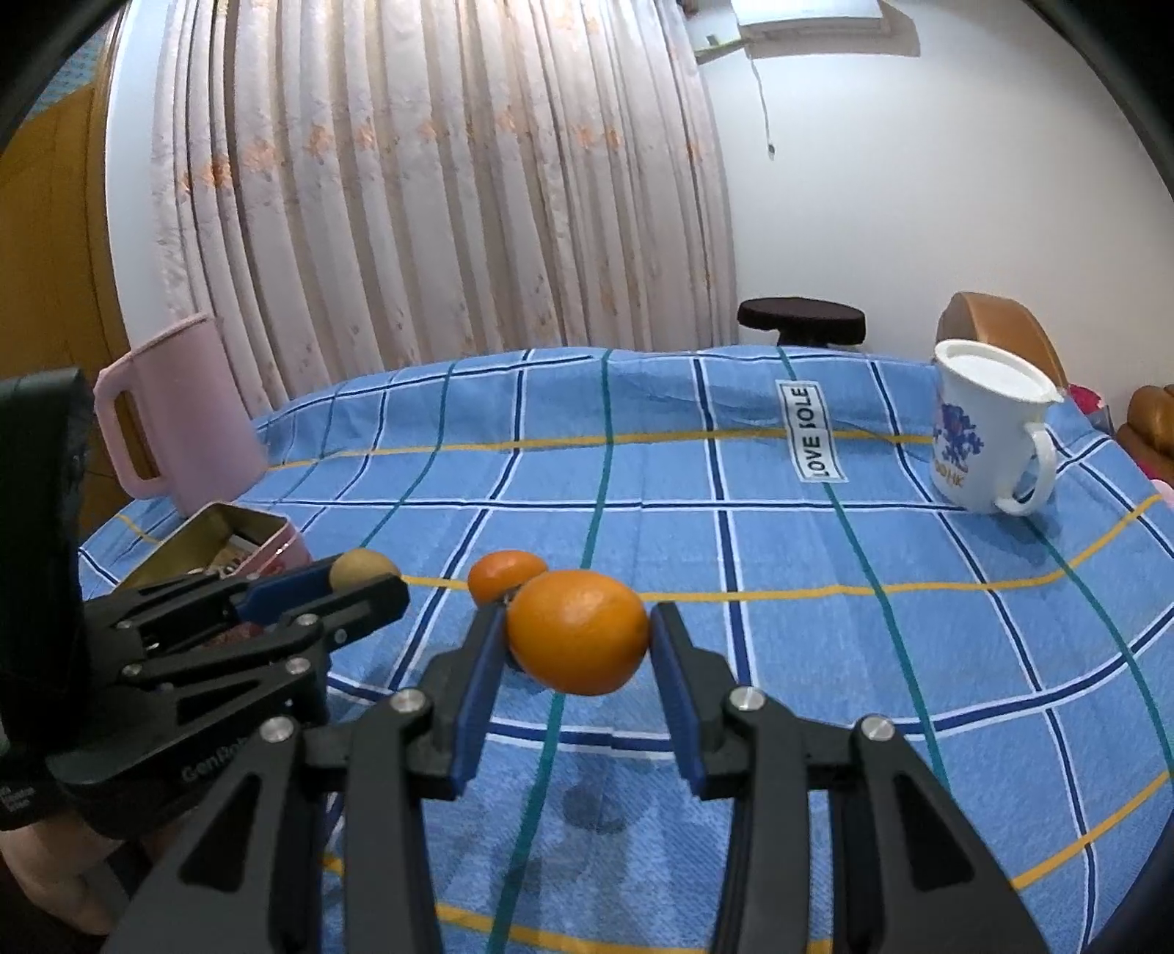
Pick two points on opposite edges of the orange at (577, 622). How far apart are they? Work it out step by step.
Real size ≈ 3.4 cm
Opposite edges: (577, 569), (577, 694)
Apparent size = 694 - 569 = 125 px
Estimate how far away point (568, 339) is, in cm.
152.6
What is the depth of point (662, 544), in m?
0.246
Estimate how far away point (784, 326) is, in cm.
170.8
